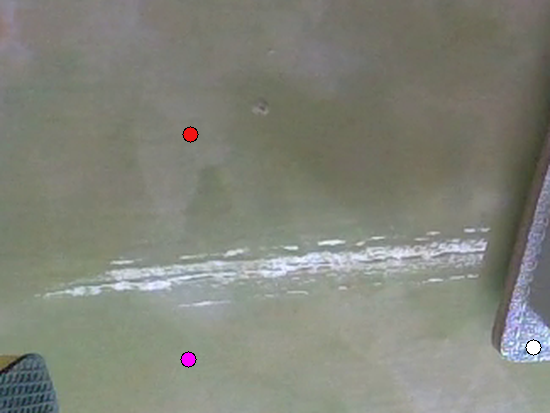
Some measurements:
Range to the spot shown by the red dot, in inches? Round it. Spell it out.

five inches

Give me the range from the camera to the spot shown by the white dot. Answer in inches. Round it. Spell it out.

five inches

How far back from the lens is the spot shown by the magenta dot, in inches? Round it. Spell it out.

five inches

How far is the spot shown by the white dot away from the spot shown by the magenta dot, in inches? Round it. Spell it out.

three inches

